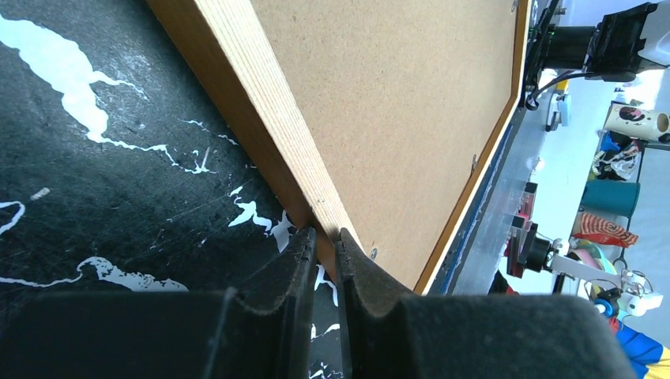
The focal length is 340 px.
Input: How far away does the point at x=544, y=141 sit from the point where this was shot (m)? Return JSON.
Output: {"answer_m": 1.049}
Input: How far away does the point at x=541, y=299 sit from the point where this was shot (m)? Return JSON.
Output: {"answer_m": 0.033}
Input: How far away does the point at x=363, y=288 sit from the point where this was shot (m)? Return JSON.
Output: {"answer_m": 0.081}
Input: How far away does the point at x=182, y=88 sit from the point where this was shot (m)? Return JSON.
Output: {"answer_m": 0.097}
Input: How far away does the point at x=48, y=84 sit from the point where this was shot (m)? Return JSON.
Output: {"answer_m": 0.073}
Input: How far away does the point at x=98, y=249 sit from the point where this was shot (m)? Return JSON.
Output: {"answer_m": 0.090}
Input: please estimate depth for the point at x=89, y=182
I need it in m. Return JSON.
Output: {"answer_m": 0.084}
